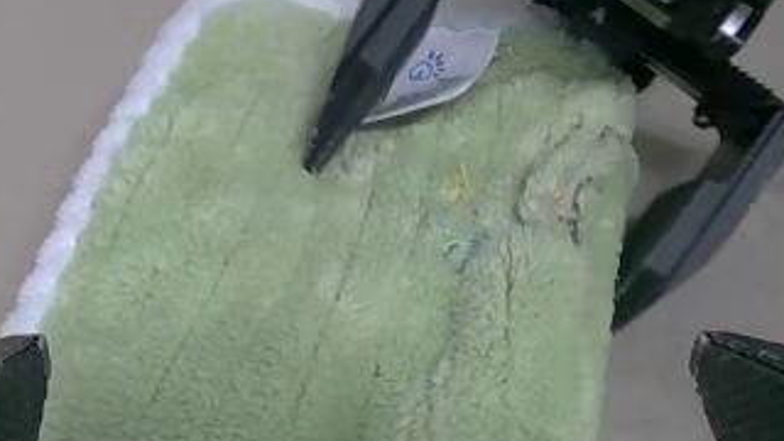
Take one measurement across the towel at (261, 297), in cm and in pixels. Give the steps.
Actual span ≈ 11.4 cm
Edges: (43, 253), (603, 367)
Apparent span = √((603 − 43)² + (367 − 253)²) = 571 px
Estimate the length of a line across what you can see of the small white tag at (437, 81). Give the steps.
Actual span ≈ 1.4 cm
Edges: (409, 62), (460, 97)
Apparent span = √((460 − 409)² + (97 − 62)²) = 62 px
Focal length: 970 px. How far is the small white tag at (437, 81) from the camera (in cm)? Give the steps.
Distance = focal length × actual span ÷ apparent span = 970 × 1.4 ÷ 62 = 21.9 cm
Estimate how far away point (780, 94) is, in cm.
24.9
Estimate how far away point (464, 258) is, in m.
0.191
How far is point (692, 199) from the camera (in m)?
0.205
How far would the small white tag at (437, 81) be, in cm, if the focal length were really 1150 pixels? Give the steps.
Distance = focal length × actual span ÷ apparent span = 1150 × 1.4 ÷ 62 = 26.0 cm
